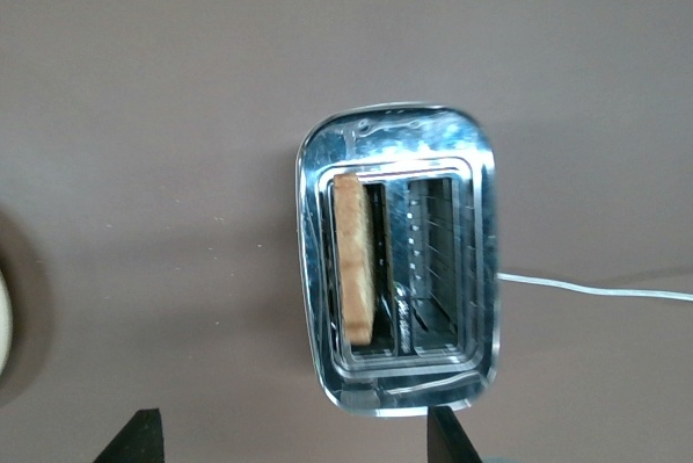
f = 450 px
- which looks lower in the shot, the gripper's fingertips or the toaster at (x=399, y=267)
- In the shot, the gripper's fingertips appear lower than the toaster at (x=399, y=267).
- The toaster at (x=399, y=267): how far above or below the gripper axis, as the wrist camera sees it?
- Go 2.5 cm up.
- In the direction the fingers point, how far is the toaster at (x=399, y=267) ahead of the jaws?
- 18.9 cm from the fingertips.
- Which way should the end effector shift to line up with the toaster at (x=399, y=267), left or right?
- Right, no doubt.
